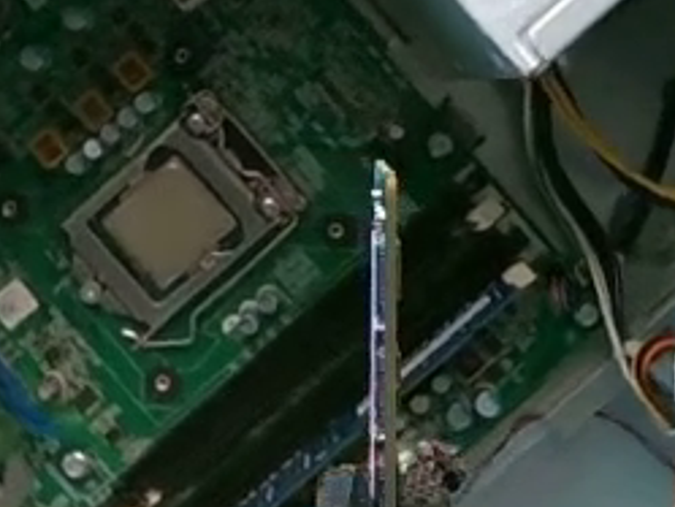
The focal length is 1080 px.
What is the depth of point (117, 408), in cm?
34.8
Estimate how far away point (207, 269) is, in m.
0.343
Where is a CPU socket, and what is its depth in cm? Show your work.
Position in the image: (201, 201)
Edge pixels: (101, 299), (259, 146)
Apparent size = √((259 − 101)² + (299 − 146)²) = 220 px
Real size ≈ 7.0 cm
Depth = focal length × real size / apparent size = 1080 × 7.0 / 220 = 34.4 cm
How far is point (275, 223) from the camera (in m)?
0.343
